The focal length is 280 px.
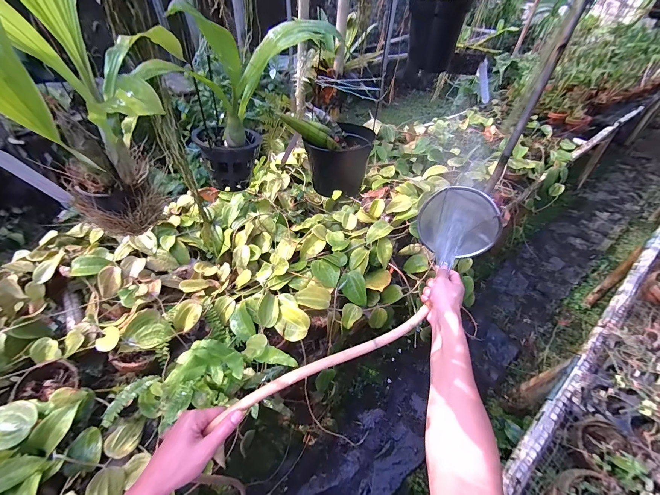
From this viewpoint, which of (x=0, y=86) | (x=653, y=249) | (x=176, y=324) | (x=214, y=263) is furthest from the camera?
(x=653, y=249)

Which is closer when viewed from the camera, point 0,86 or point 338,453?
point 0,86

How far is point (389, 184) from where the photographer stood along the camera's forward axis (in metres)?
1.256

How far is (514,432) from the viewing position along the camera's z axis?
103.7cm

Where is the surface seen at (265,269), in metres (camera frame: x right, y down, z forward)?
(-0.235, 0.078, 1.009)

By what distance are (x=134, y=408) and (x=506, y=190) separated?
5.782 ft

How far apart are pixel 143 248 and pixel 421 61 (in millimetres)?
1068

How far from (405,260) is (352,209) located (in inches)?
14.35

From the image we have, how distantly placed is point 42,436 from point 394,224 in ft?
3.750

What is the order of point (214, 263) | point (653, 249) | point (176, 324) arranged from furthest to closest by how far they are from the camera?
point (653, 249) > point (214, 263) > point (176, 324)

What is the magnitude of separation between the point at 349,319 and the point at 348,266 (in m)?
0.186

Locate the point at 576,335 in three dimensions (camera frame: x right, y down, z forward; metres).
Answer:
(1.394, 0.497, 1.575)

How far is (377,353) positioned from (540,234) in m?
1.572

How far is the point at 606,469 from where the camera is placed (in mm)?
706

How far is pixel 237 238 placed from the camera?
1126 millimetres

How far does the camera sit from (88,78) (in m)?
0.273

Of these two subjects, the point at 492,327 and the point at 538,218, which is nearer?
the point at 492,327

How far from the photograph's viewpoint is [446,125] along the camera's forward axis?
6.639 feet

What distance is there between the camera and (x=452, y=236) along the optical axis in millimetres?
664

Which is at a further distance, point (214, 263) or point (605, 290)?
point (605, 290)

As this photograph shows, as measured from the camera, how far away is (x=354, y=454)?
120.4 centimetres

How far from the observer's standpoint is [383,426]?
1275mm

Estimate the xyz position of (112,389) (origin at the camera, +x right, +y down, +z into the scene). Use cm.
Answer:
(-60.4, 39.4, 77.3)
